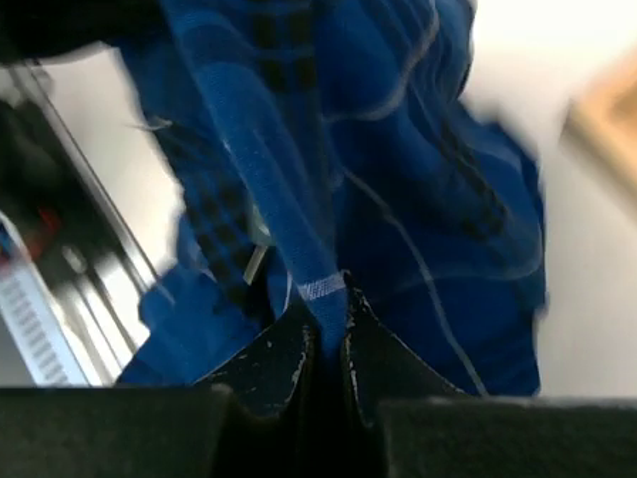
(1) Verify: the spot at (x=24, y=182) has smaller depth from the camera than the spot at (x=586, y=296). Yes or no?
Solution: no
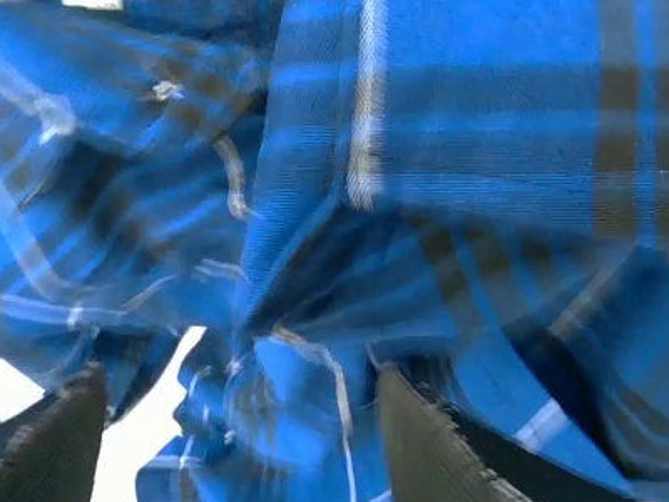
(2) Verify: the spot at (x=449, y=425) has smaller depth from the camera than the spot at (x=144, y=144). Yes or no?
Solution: yes
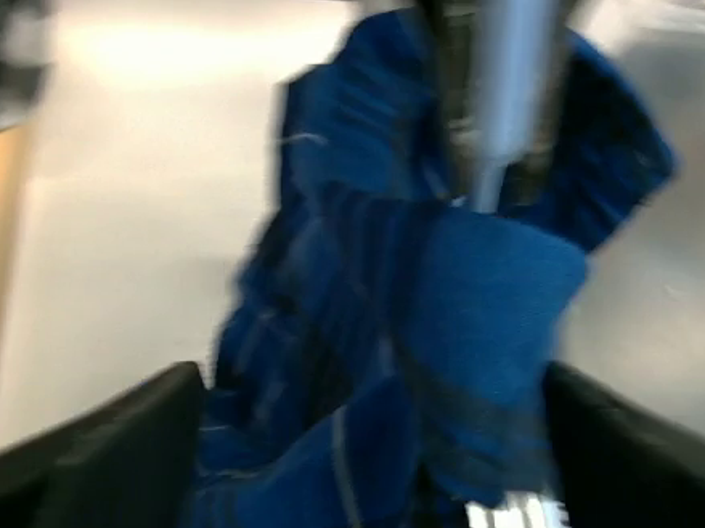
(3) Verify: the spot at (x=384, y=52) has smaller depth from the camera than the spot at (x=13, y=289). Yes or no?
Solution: yes
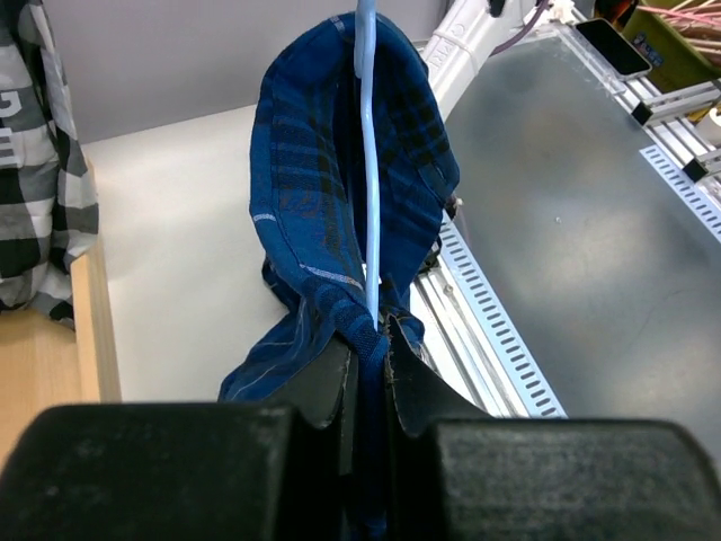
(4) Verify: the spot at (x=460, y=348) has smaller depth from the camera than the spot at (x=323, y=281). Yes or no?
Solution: no
